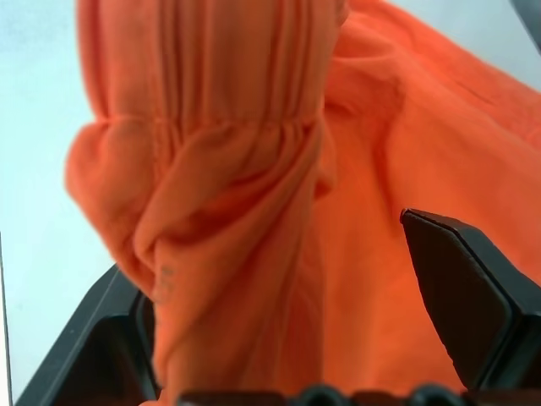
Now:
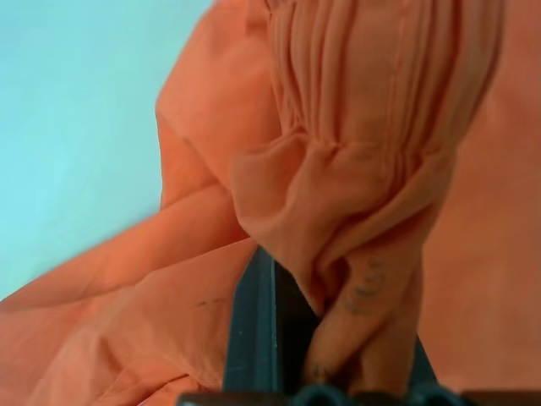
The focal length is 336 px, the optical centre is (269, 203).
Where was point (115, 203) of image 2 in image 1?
hidden
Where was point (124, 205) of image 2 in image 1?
hidden
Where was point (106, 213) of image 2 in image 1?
hidden
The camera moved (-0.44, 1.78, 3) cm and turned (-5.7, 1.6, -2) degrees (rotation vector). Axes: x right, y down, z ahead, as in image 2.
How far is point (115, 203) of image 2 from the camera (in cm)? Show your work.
Match in image 1: hidden, so can't triangulate
Depth by eye: about 19.0 cm
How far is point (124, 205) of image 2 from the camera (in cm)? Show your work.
Match in image 1: hidden, so can't triangulate
Depth by eye: about 18.9 cm
